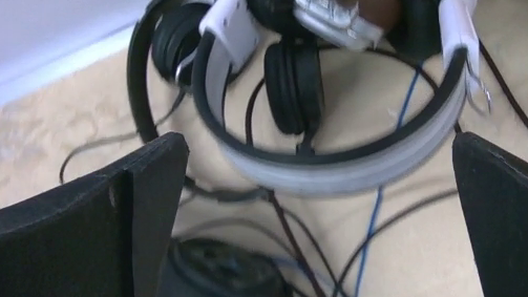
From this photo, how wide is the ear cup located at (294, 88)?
Probably around 1.4 inches.
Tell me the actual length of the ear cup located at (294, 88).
Approximately 2.3 inches.
